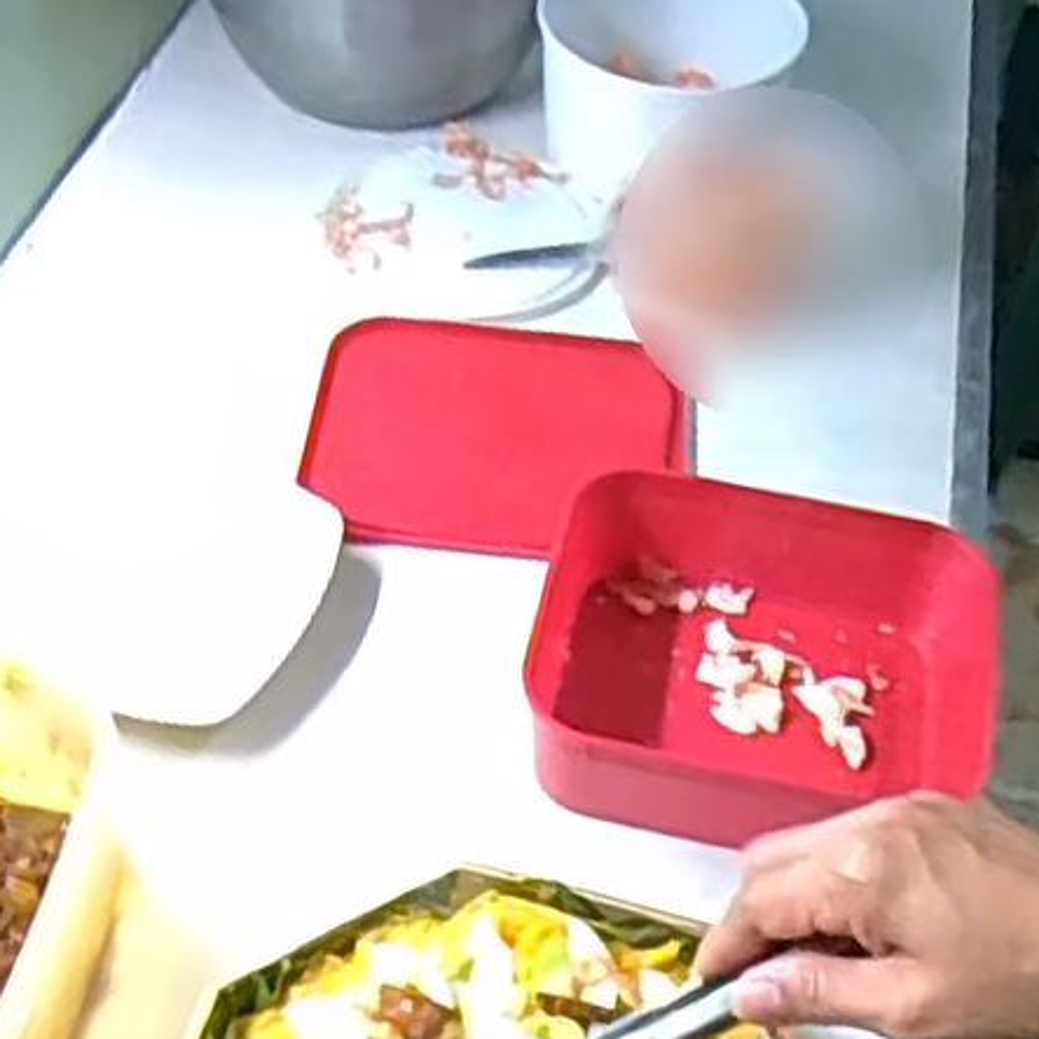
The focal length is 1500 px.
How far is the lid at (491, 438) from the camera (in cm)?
80.6
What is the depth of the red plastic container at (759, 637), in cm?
67.8
